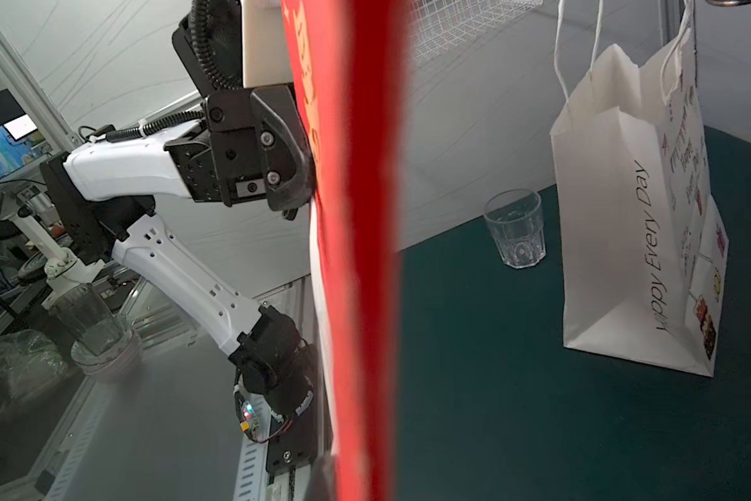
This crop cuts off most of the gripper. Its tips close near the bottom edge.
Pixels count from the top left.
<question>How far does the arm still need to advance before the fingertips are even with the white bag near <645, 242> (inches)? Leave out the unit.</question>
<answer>12.1</answer>
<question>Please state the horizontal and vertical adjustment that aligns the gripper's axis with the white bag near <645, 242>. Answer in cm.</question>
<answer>29.1 right, 10.4 down</answer>
